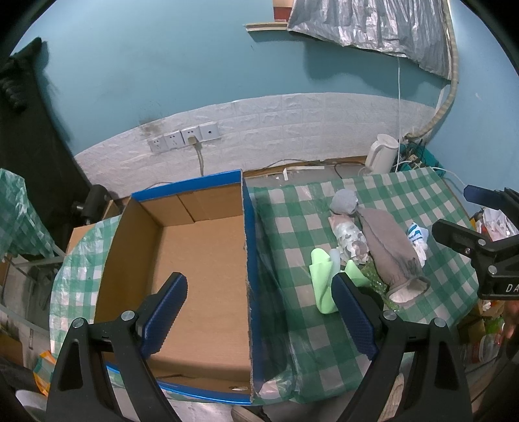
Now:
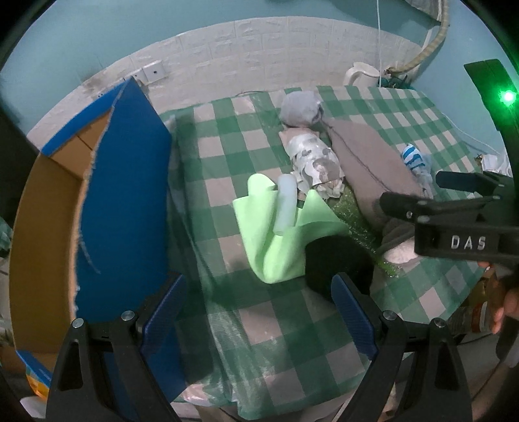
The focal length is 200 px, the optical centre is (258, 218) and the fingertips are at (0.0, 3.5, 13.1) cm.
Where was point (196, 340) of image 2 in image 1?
[276, 349]
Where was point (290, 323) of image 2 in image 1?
[335, 338]
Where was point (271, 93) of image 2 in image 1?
[321, 184]
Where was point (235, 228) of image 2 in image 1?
[305, 281]
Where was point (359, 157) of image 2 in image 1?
[378, 238]
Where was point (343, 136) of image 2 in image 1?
[370, 224]
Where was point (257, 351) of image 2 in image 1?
[316, 354]
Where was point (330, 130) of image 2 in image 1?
[361, 218]
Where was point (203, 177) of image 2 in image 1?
[283, 247]
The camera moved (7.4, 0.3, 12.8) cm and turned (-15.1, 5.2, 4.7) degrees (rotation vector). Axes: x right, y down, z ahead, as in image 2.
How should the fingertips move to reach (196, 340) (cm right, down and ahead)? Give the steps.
Match in image 1: (276, 349)
Lens distortion: too large to triangulate
Estimated depth ≈ 15.4 cm
Right of the camera ≈ -5.8 cm
Down from the camera ≈ 11.3 cm
Offset = (right, down, depth) − fingertips = (-5.8, 11.3, 15.4) − (0.0, 3.5, 13.1) = (-5.8, 7.8, 2.3) cm
Between the fingers? no
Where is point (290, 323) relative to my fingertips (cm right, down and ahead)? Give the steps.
Match in image 1: (335, 338)
Lens distortion: too large to triangulate
Estimated depth ≈ 16.2 cm
Right of the camera ≈ 3.0 cm
Down from the camera ≈ 9.6 cm
Offset = (right, down, depth) − fingertips = (3.0, 9.6, 16.2) − (0.0, 3.5, 13.1) = (3.0, 6.1, 3.1) cm
Between the fingers? no
